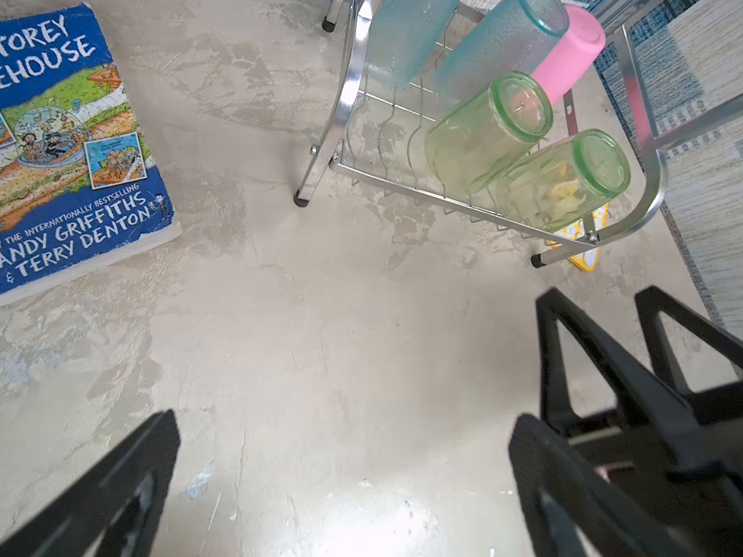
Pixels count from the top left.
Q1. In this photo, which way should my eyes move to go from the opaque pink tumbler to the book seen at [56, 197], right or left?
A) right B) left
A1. B

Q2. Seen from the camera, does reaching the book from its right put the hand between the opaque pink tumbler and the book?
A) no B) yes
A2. B

